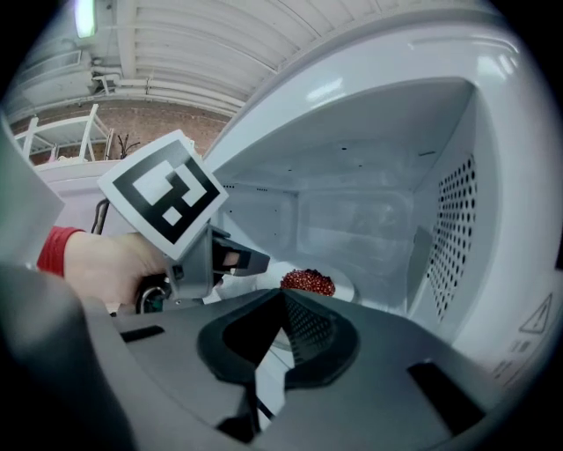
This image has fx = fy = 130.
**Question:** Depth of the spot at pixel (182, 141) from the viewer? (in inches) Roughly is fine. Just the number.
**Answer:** 3

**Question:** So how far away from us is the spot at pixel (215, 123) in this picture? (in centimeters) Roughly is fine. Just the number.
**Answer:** 164

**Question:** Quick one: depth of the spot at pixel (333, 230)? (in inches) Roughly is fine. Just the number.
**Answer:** 12

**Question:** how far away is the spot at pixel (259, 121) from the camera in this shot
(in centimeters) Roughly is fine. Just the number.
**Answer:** 8

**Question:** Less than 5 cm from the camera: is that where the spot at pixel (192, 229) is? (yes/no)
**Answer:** no

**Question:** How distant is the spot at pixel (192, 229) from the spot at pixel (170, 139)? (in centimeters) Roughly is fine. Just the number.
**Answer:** 6

